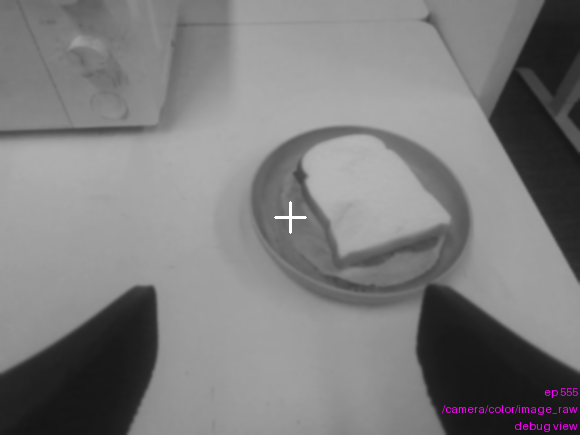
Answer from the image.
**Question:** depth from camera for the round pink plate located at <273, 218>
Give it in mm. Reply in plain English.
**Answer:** Along the camera's viewing axis, the round pink plate located at <273, 218> is 438mm out.

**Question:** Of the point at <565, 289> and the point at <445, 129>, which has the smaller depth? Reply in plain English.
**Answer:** Of the point at <565, 289> and the point at <445, 129>, the shallower in depth is the point at <565, 289>.

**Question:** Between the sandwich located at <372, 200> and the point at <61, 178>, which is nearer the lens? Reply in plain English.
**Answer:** Depth-wise, of the point at <61, 178> and the sandwich located at <372, 200>, the nearer is the sandwich located at <372, 200>.

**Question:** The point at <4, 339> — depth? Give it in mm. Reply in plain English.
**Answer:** Measured from the camera, the point at <4, 339> is 371mm away.

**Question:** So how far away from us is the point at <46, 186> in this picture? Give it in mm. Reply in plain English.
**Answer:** The point at <46, 186> appears at a camera distance of 475mm.

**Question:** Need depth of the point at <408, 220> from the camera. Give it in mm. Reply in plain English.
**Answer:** From the lens, the point at <408, 220> is about 392mm away.

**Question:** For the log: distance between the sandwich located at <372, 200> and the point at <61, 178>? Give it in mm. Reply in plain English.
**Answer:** The segment joining the sandwich located at <372, 200> and the point at <61, 178> has a length of 325mm.

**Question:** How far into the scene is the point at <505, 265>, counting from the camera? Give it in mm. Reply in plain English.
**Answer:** The range from the camera to the point at <505, 265> is 428mm.

